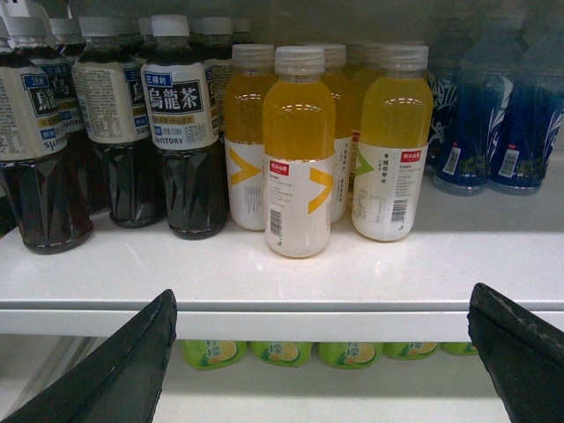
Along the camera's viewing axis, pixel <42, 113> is 29.9 centimetres out.
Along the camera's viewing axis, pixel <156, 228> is 38.9 centimetres out.
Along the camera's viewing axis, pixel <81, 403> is 6.0 centimetres out.
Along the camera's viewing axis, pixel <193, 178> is 33.8 centimetres out.
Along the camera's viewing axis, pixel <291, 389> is 49.3 centimetres out.
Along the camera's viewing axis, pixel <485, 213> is 43.1 centimetres out.
